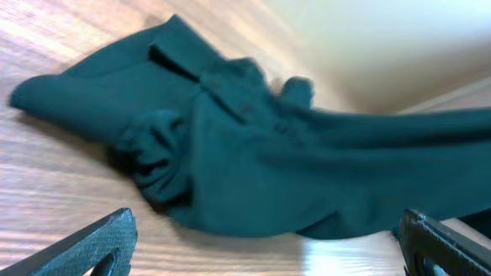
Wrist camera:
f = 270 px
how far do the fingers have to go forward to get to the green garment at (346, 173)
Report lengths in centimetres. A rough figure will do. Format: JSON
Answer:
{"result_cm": 15}
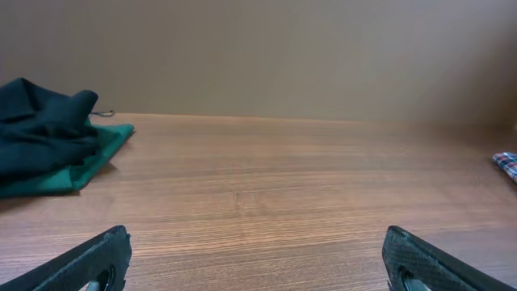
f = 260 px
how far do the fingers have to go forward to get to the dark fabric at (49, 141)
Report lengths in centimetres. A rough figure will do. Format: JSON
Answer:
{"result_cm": 24}
